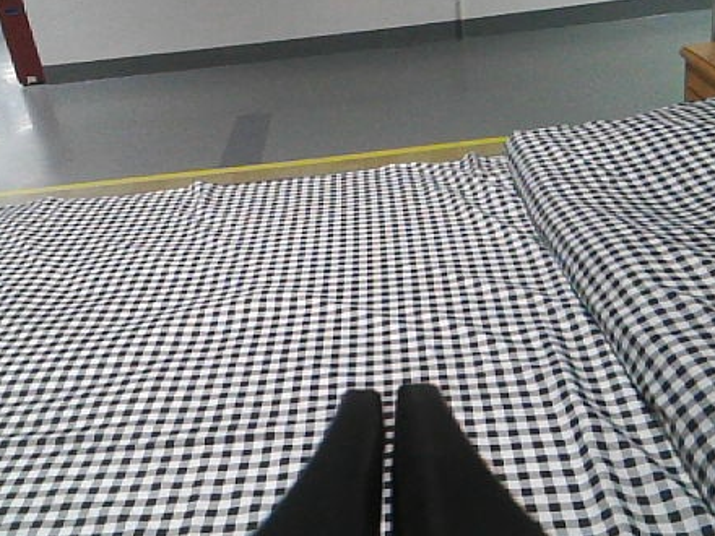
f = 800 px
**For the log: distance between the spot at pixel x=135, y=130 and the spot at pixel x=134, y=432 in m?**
3.14 meters

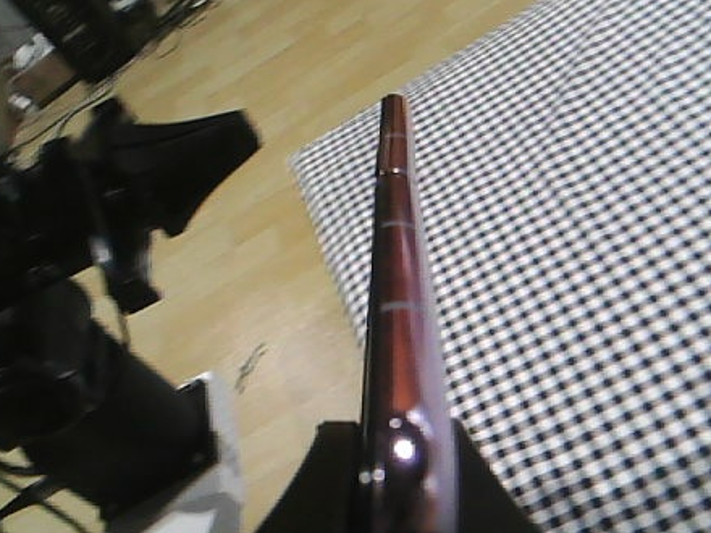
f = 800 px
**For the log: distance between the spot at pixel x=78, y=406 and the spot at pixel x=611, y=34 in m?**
0.91 meters

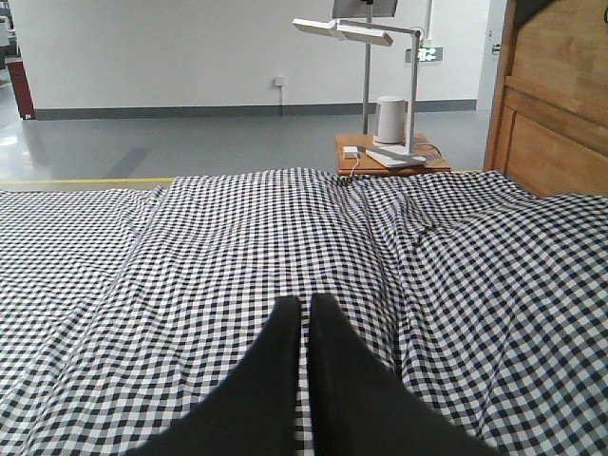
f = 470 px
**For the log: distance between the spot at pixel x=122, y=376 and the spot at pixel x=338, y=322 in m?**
0.63 meters

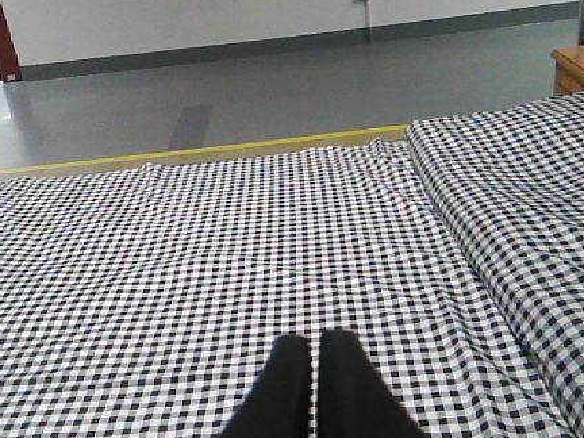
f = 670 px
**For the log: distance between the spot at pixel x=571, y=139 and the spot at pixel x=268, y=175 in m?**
0.59 meters

